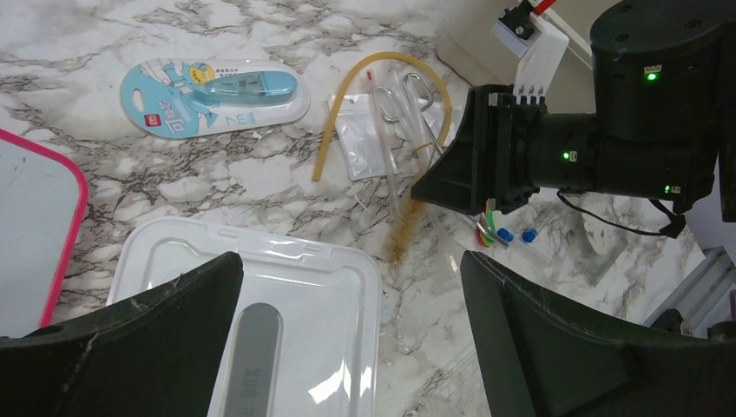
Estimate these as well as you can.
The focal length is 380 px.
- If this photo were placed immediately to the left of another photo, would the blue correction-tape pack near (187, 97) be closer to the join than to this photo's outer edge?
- No
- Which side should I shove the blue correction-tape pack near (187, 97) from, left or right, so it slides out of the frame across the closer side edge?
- Right
